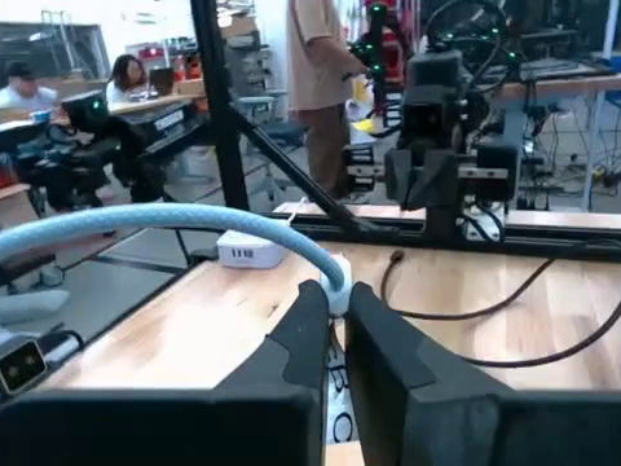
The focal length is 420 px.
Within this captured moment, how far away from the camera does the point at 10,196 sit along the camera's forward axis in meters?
1.91

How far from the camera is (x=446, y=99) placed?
17.53 inches

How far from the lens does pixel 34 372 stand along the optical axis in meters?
0.43

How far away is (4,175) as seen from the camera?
1.90 m

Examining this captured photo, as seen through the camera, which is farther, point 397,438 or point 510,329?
point 510,329

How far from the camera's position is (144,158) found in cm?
81.0

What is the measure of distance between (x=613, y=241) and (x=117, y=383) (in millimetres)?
647

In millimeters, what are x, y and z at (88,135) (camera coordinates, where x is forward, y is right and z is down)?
(752, -408, -180)

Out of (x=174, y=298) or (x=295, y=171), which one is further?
(x=295, y=171)

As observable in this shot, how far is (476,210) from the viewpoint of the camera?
707mm

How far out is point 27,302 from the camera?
850mm

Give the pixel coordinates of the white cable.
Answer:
(331, 288)

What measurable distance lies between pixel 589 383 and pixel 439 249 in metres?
0.30

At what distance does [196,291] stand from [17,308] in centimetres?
50.2

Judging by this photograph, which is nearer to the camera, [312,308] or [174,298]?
[312,308]

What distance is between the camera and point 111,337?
0.51 m

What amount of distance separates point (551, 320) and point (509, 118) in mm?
2143

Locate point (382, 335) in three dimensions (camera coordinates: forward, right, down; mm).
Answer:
(75, 13, 18)
